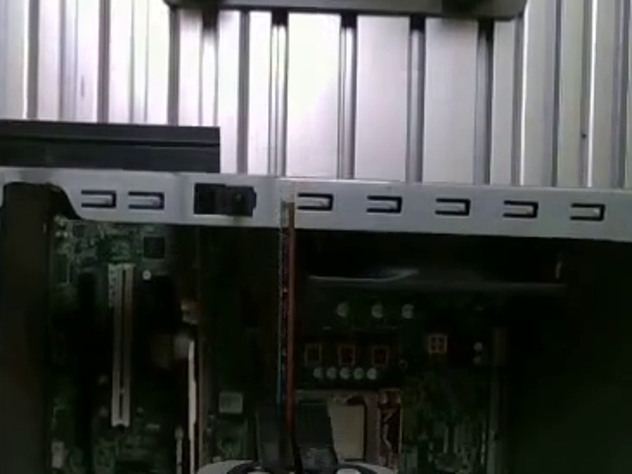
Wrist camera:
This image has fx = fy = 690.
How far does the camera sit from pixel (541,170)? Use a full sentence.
The range from the camera to pixel (541,170) is 41 cm.
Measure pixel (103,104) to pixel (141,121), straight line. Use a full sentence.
Between pixel (103,104) and pixel (141,121), the distance is 2 cm.
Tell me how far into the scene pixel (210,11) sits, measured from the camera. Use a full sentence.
In camera coordinates, pixel (210,11) has a depth of 38 cm.
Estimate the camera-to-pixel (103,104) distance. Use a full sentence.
The distance from the camera to pixel (103,104) is 37 cm.
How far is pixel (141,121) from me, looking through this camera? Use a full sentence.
In this image, the depth of pixel (141,121) is roughly 38 cm.
